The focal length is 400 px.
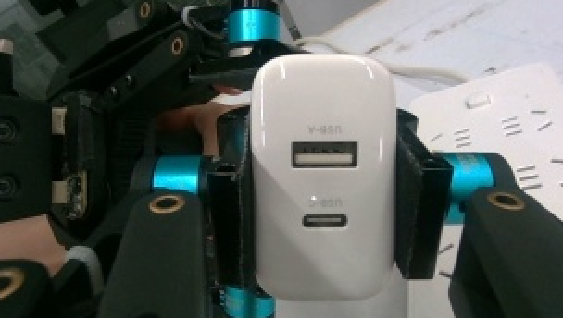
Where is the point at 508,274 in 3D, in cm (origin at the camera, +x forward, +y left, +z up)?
(6.0, -3.4, -1.8)

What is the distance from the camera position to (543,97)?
0.728 ft

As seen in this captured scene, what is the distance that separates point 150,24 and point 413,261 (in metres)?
0.108

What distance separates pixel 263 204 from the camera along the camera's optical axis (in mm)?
96

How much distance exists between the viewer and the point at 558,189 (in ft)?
0.563

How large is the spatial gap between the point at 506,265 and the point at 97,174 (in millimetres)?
136

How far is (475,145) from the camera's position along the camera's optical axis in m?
0.219

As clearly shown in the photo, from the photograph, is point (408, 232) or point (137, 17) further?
point (137, 17)

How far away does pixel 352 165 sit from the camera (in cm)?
9.4

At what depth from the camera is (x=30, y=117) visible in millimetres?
146

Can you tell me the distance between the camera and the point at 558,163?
0.598 feet

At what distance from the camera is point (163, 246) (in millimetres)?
65

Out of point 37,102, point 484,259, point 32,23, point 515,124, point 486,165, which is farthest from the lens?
point 32,23

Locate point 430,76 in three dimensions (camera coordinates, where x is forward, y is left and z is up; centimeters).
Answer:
(35.1, -13.0, 7.2)

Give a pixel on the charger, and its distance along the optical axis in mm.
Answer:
(321, 189), 94 mm

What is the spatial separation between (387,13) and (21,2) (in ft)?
7.255

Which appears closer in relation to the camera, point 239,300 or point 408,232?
point 408,232

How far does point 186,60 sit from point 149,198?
5.7 cm
